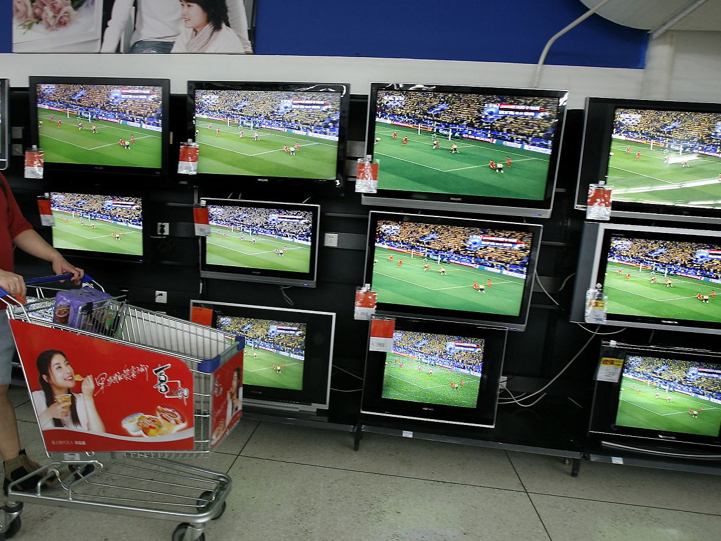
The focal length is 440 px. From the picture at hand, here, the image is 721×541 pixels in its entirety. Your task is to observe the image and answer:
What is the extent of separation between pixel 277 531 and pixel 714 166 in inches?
102

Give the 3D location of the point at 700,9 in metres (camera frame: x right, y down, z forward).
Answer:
(1.68, -1.30, 2.28)

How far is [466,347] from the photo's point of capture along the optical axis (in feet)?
7.71

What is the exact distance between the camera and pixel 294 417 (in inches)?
94.4

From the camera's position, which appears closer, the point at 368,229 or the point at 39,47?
the point at 368,229

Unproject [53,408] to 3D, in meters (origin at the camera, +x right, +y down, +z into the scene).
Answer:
(-1.14, 0.51, 1.56)

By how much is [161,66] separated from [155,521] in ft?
8.70

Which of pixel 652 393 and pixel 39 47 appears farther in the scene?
pixel 39 47

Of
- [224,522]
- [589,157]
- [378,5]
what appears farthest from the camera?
[378,5]

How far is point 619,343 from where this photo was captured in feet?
7.53

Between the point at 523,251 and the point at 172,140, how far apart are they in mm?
2088

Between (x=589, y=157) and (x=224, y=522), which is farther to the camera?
(x=589, y=157)

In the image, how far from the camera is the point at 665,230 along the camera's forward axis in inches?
85.7

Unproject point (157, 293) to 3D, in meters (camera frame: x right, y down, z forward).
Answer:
(-1.36, 0.15, 2.84)

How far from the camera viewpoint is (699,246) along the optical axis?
2.23 meters

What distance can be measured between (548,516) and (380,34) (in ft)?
8.99

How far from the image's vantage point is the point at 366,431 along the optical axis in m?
2.40

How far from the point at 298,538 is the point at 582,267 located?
179cm

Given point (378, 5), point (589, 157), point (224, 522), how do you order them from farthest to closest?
point (378, 5)
point (589, 157)
point (224, 522)

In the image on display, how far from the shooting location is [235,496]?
201cm

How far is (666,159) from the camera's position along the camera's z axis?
2.21 m

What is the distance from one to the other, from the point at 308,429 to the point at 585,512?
1449 mm

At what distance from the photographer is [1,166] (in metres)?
2.39
